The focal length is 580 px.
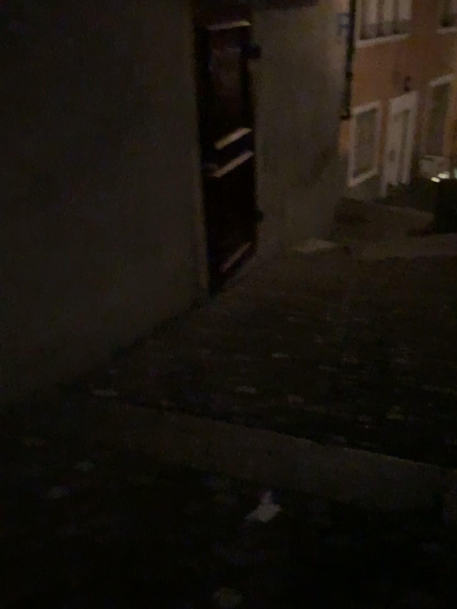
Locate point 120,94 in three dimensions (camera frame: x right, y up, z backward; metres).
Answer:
(-0.53, 1.04, -2.84)

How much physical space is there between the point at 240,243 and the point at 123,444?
8.64 ft

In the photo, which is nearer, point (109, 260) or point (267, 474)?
point (267, 474)

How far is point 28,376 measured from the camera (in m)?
2.53

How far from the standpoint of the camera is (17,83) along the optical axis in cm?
219

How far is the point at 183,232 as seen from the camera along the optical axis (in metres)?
3.77

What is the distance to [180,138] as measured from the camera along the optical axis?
3.50 metres

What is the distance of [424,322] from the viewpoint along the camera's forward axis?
12.7 feet

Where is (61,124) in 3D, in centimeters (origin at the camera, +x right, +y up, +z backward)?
(-72, 77, -247)

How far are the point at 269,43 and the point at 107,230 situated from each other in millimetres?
2538

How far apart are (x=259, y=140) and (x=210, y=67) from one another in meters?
1.17

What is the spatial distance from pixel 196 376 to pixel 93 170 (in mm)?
1136

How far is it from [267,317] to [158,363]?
1.03 meters

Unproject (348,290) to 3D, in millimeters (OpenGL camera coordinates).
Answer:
(964, 116, -4638)

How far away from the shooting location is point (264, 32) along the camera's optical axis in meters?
4.43

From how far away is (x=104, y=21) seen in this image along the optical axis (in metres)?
2.63

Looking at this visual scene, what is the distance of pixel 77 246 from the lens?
2730mm

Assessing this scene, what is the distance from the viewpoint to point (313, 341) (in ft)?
11.6

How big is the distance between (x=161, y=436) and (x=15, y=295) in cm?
83
